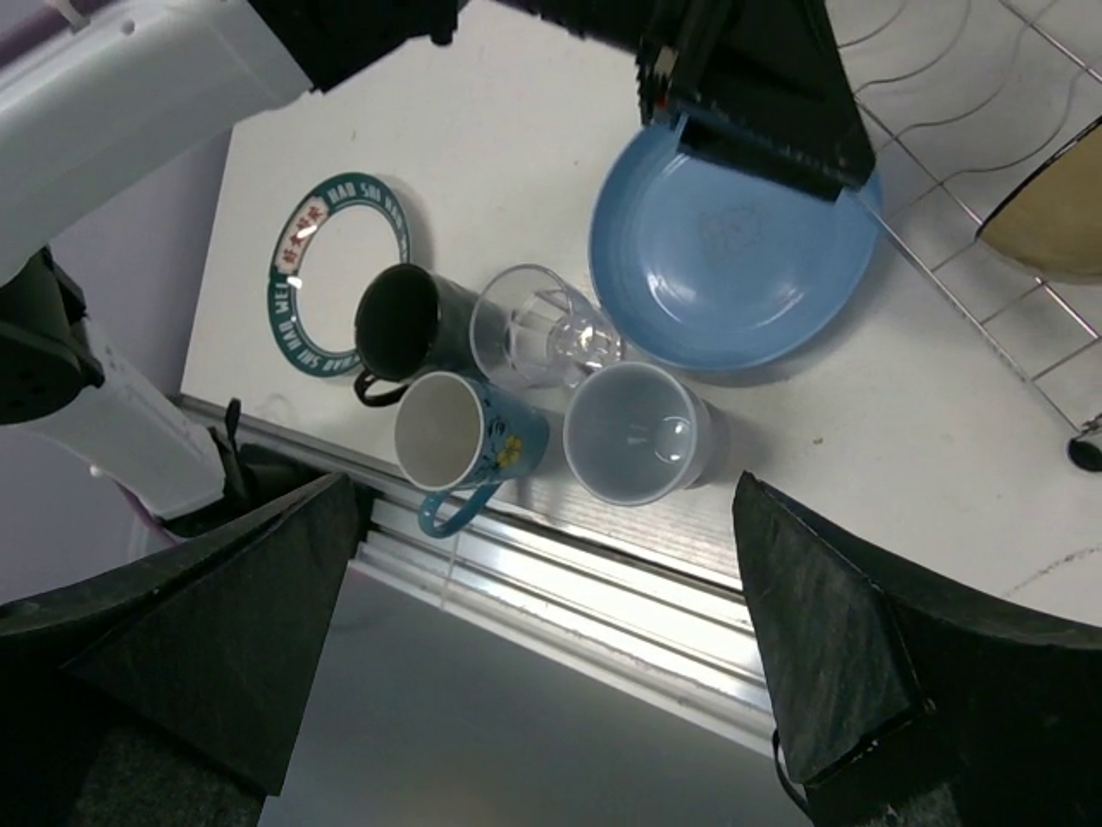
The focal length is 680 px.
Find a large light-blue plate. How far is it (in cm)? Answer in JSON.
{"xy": [720, 266], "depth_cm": 47.3}
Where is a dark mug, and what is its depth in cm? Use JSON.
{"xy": [410, 314], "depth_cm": 54.9}
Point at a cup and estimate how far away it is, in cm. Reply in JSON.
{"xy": [441, 435], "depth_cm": 49.2}
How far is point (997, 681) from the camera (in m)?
0.058
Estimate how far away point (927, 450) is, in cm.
40.1
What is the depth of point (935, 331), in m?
0.404
